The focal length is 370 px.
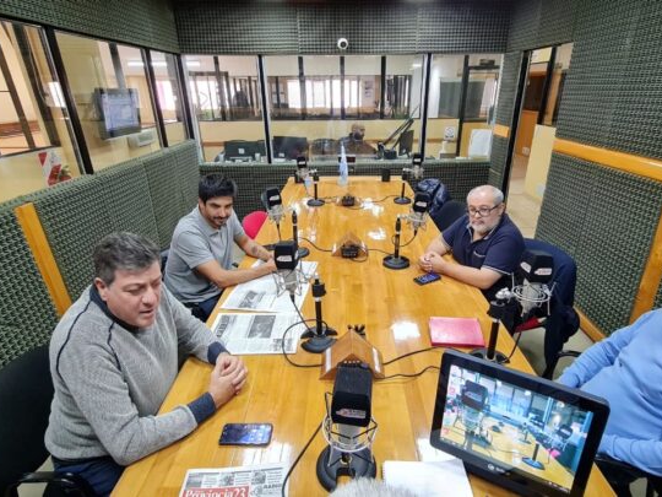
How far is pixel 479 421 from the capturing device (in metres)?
1.01

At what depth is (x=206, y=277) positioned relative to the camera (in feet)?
7.74

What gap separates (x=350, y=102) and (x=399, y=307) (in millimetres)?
5353

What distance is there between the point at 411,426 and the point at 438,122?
20.8 feet

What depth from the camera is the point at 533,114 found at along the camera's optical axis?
10191mm

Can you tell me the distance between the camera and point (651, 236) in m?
2.49

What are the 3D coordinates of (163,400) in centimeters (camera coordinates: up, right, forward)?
(-60, -66, 148)

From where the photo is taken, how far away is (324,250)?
8.72ft

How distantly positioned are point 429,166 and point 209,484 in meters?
5.35

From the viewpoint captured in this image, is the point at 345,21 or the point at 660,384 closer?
the point at 660,384

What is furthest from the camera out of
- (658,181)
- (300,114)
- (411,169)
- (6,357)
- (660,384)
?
(300,114)

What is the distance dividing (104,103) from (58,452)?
342 cm

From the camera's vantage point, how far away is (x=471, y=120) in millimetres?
6687

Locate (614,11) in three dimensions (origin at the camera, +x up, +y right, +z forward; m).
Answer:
(1.93, 2.32, 2.89)

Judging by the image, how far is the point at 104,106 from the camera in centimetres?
369

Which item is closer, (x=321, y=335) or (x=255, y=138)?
(x=321, y=335)

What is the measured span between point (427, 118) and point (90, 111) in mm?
4416

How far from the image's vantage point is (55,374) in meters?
1.24

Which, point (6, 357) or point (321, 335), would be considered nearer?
point (321, 335)

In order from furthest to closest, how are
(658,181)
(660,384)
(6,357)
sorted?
(658,181), (6,357), (660,384)

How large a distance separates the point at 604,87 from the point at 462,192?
291cm

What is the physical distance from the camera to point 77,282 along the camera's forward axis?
2.69m

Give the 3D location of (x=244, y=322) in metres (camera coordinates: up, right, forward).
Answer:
(-0.36, -0.42, 1.83)
